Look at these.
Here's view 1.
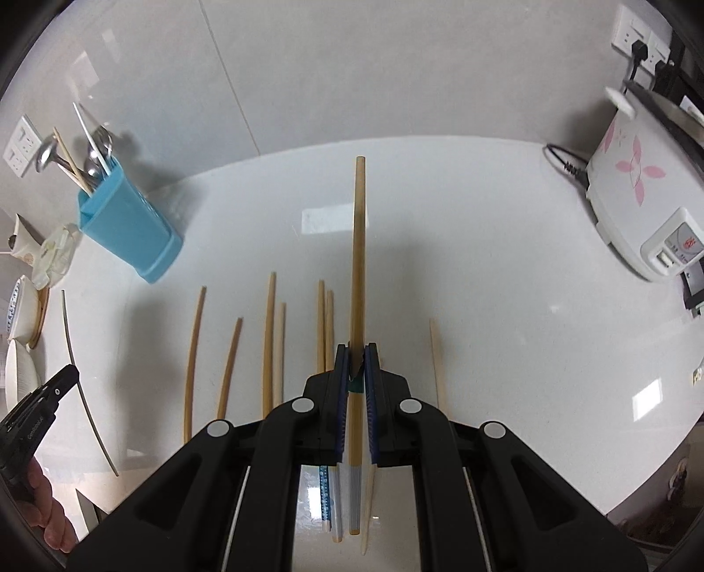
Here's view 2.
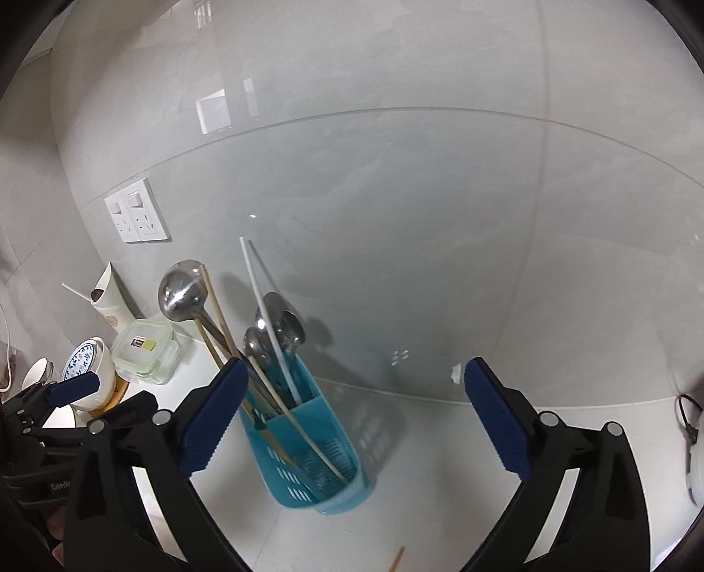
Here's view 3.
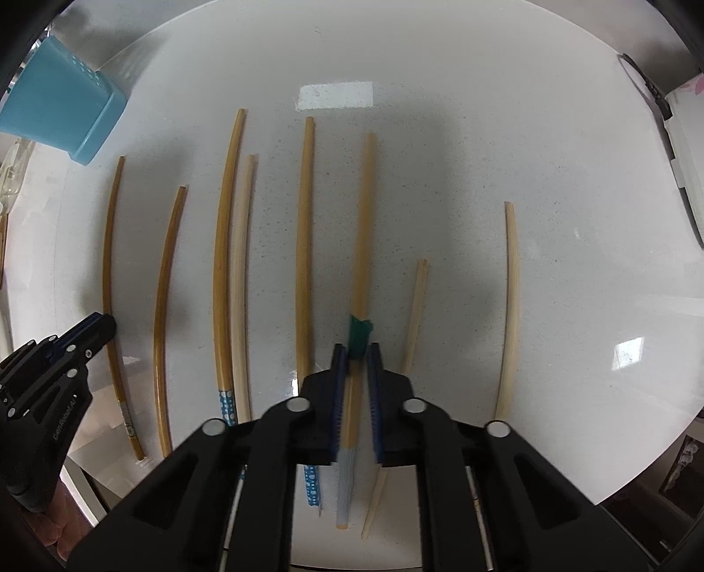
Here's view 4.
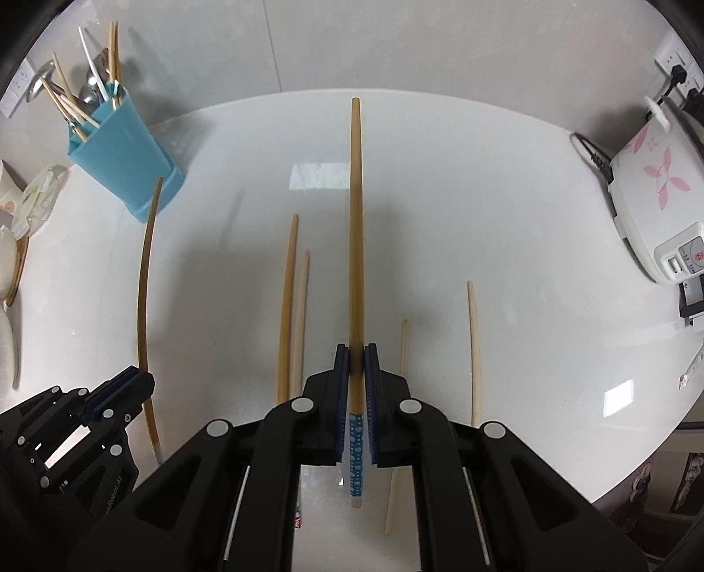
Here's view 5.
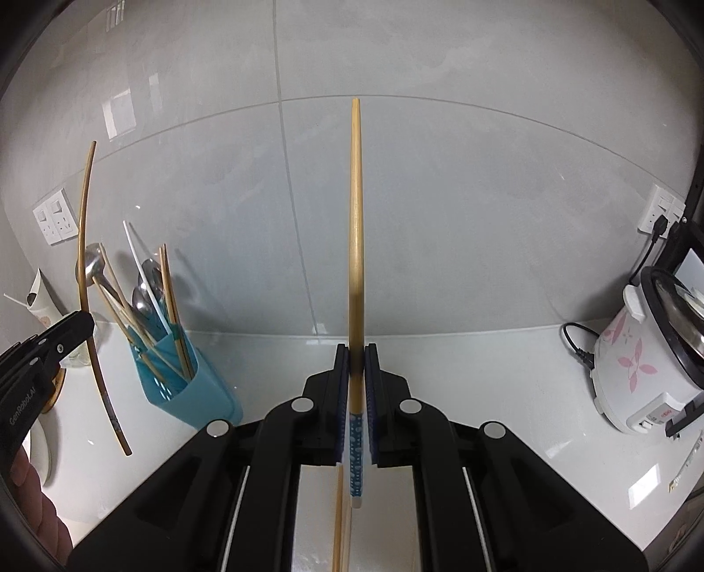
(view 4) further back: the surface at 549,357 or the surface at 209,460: surface at 549,357
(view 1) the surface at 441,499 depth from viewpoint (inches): 1.6
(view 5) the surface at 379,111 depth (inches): 7.8
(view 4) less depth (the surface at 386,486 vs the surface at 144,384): surface at 144,384
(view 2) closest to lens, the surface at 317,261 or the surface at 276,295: surface at 317,261
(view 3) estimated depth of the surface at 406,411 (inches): 2.8
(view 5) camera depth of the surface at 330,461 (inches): 2.5
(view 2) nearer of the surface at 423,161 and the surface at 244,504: surface at 423,161
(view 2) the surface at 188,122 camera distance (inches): 6.8
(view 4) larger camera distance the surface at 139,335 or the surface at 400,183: surface at 400,183
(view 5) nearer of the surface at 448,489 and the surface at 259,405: surface at 448,489
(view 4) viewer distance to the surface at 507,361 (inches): 8.0
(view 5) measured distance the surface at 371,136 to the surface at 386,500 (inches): 15.5
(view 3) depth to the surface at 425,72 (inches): 4.9
